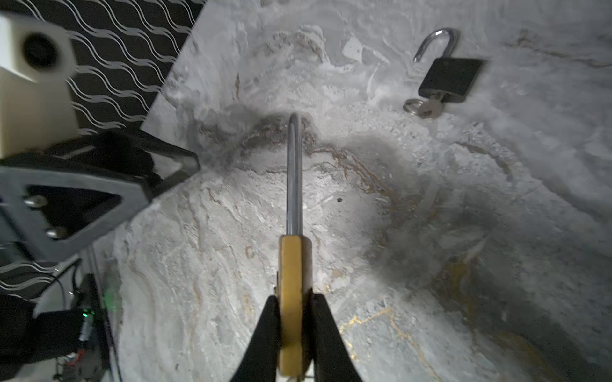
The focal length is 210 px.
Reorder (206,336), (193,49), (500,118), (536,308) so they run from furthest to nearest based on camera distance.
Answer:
(193,49), (206,336), (500,118), (536,308)

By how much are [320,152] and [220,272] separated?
0.559ft

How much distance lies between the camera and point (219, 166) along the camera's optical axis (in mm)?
302

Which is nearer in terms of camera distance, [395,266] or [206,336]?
[395,266]

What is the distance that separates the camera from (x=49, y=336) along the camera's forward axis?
31.1 cm

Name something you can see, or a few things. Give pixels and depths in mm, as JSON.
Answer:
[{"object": "small black padlock", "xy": [448, 77], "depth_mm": 162}, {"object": "ringed key", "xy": [426, 107], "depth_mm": 170}]

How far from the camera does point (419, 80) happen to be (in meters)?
0.18

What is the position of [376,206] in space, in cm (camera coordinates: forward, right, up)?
(17.5, 6.6, -1.6)

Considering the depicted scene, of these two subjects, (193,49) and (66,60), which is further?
(193,49)

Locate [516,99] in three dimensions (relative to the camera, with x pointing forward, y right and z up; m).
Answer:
(0.145, 0.150, 0.054)

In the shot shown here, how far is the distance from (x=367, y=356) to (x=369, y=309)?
0.093 ft

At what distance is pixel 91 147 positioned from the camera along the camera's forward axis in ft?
0.56

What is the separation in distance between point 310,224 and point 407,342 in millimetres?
105

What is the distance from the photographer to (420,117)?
175 millimetres

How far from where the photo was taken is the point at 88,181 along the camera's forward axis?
0.411 feet

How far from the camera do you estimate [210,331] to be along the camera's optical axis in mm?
230

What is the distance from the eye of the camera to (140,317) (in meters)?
0.30

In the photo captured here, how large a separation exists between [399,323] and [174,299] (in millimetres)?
267
